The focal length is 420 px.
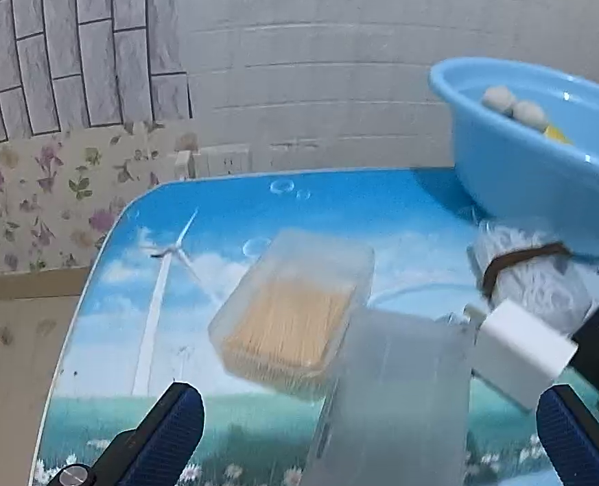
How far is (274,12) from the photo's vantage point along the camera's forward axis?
638 millimetres

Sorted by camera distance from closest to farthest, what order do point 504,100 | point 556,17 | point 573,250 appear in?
1. point 504,100
2. point 573,250
3. point 556,17

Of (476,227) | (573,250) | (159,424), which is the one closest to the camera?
(159,424)

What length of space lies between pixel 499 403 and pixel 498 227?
4.47 inches

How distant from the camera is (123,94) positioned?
2.342 ft

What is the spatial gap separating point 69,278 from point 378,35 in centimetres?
91.3

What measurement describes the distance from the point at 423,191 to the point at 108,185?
721 millimetres

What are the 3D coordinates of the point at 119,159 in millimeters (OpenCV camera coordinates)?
(-374, -172, 799)

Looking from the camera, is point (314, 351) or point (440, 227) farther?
point (440, 227)

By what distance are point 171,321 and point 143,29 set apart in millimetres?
618

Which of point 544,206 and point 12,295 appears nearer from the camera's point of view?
point 544,206

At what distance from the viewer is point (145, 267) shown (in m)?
0.276

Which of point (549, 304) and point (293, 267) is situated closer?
point (549, 304)

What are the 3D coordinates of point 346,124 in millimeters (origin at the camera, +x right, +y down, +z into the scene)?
(85, -226, 778)

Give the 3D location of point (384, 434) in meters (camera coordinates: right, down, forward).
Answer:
(0.031, 0.073, 0.145)

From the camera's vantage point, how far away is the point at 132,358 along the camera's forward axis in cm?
21.6

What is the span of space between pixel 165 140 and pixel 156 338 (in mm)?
637

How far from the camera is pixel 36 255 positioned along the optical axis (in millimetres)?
939

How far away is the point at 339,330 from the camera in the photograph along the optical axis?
201 millimetres

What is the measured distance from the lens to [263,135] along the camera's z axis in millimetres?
787

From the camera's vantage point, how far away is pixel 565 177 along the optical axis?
0.214 metres

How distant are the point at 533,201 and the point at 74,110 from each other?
0.805m

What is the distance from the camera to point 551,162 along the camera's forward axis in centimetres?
21.3
